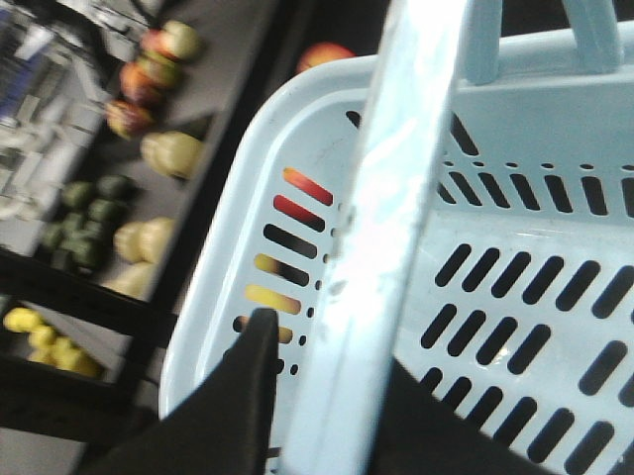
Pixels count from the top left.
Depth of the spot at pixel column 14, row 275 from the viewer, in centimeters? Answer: ~56.9 cm
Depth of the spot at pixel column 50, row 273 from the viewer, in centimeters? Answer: ~59.7 cm
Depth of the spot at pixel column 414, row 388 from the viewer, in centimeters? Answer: ~8.3 cm
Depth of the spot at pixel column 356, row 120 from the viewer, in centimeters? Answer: ~24.4 cm
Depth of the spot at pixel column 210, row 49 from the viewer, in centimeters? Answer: ~114.3 cm
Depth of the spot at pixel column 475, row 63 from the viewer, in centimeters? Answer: ~18.5 cm
